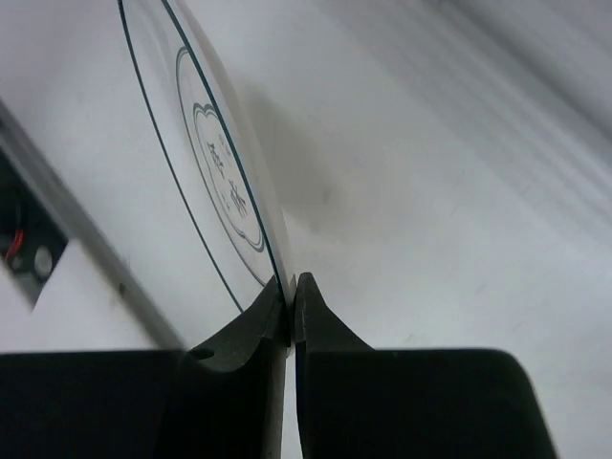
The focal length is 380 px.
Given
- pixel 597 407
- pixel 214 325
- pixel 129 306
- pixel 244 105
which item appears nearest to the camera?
pixel 597 407

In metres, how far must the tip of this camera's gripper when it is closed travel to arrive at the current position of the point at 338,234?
0.146

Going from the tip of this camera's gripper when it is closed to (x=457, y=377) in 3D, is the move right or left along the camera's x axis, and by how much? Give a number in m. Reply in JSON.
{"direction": "right", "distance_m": 0.018}

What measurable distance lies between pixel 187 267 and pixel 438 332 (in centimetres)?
23.0

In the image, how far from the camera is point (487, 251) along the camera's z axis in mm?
254

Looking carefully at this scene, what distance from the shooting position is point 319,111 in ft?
0.970

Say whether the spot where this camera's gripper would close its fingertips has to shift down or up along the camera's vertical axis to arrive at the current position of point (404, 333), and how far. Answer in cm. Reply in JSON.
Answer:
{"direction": "down", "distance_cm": 5.6}

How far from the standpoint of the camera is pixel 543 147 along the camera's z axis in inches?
9.33

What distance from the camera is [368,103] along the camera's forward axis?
0.918 feet

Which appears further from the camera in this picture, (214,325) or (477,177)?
(214,325)

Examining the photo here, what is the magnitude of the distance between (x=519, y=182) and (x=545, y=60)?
3.00 inches

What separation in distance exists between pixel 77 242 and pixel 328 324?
41.9cm

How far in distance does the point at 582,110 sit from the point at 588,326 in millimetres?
134

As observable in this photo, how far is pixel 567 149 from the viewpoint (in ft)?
0.761

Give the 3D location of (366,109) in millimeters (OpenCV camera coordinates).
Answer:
(44, -91, 281)

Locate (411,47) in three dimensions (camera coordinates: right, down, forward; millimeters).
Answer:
(73, -131, 265)

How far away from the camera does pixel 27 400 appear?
3.1cm

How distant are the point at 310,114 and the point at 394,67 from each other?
7.1cm

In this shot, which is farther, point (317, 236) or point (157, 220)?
point (157, 220)

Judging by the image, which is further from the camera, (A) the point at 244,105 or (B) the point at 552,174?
(A) the point at 244,105

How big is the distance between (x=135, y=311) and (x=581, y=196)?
1.312 ft

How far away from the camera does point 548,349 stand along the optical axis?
243 millimetres

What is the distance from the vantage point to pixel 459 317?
0.866 ft

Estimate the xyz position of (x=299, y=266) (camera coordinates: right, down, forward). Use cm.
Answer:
(-0.7, 2.7, 30.6)

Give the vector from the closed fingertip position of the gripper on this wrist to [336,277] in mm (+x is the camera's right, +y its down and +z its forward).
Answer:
(27, 16, 145)

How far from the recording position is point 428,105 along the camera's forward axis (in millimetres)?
263

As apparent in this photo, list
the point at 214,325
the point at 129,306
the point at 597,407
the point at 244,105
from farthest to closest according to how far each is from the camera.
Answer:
the point at 129,306 → the point at 214,325 → the point at 244,105 → the point at 597,407
